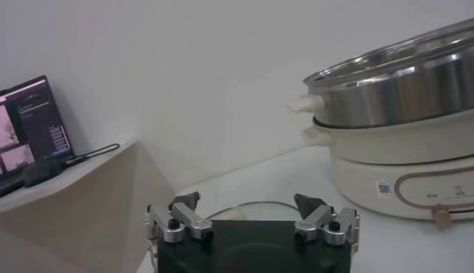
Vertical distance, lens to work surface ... 0.273 metres
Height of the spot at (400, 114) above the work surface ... 0.164 metres
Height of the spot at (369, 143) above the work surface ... 0.127 metres
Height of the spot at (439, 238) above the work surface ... 0.000 metres
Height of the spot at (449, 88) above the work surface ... 0.182 metres
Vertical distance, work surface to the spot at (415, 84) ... 0.195 metres
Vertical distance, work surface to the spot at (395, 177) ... 0.078 metres
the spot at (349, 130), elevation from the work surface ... 0.148 metres
